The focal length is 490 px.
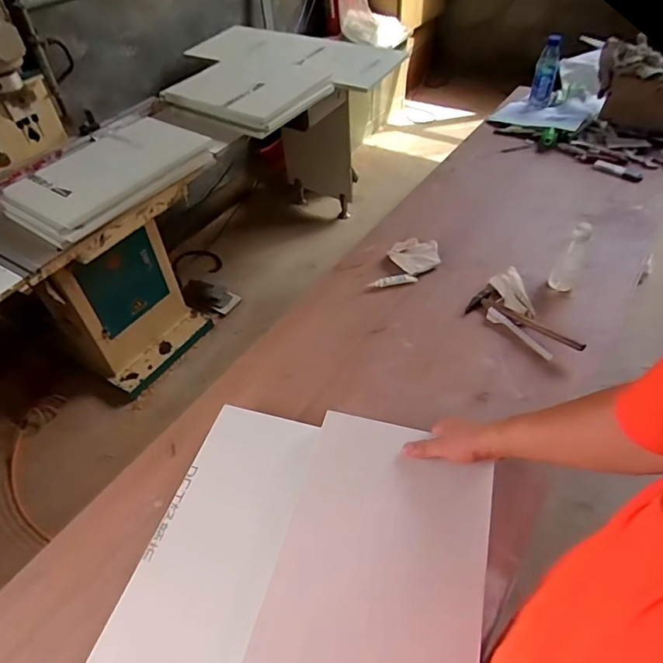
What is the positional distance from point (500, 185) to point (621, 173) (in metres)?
0.346

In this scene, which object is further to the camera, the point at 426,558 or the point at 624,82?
the point at 624,82

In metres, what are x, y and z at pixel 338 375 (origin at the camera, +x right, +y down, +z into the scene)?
(0.013, 0.085, 0.946)

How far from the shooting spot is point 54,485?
1.599m

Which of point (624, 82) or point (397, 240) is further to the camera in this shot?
point (624, 82)

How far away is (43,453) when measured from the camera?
165.1cm

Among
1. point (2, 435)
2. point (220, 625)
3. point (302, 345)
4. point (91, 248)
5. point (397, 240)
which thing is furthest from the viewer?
point (2, 435)

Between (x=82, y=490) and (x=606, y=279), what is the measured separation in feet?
5.653

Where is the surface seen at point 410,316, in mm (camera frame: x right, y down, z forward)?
(166, -32, 1034)

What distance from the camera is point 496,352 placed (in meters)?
0.967

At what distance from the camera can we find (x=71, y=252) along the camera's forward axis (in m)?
1.287

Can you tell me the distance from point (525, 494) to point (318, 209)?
7.554 feet

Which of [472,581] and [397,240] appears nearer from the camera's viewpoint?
[472,581]

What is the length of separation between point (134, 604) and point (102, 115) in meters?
2.224

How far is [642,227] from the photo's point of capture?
1228 millimetres

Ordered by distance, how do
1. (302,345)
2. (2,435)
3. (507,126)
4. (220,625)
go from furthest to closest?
(2,435), (507,126), (302,345), (220,625)

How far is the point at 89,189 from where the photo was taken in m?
1.372

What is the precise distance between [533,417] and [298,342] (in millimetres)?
487

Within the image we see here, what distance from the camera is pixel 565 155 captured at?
144.8 centimetres

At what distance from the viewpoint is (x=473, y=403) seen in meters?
0.903

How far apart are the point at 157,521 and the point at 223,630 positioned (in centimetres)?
18.5

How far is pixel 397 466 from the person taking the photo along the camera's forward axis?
0.746 meters

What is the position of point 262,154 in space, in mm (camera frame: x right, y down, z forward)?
(-372, -948, 2623)
